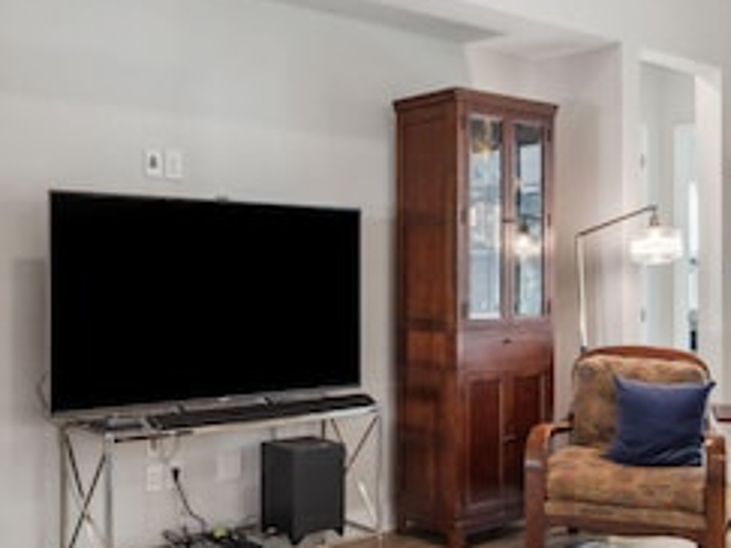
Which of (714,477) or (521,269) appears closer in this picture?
(714,477)

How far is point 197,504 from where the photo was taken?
388 centimetres

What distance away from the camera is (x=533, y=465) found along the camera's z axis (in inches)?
150

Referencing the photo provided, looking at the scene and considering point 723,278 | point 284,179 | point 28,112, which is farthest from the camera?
point 723,278

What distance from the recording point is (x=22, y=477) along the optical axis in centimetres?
345

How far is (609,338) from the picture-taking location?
4.87 m

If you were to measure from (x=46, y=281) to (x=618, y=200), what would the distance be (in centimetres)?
287

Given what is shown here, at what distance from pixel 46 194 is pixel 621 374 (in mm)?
2512

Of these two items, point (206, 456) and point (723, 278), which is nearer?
point (206, 456)

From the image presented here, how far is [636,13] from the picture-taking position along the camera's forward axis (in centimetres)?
488

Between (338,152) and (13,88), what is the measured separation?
149 centimetres

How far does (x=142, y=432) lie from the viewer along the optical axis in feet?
10.6

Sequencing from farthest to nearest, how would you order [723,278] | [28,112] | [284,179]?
[723,278], [284,179], [28,112]

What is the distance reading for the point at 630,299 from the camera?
494 cm

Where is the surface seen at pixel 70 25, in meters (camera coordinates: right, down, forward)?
(-1.09, -0.92, 3.54)

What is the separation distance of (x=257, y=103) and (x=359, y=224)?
68 centimetres

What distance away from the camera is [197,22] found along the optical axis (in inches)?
153

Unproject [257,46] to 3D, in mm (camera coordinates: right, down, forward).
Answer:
(-462, -973, 4070)

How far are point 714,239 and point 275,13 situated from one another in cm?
297

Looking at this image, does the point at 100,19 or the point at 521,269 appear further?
the point at 521,269

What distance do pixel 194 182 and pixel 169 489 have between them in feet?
4.10

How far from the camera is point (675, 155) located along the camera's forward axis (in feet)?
22.5

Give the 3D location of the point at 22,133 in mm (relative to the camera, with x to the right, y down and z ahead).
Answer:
(-1239, -504, 3441)
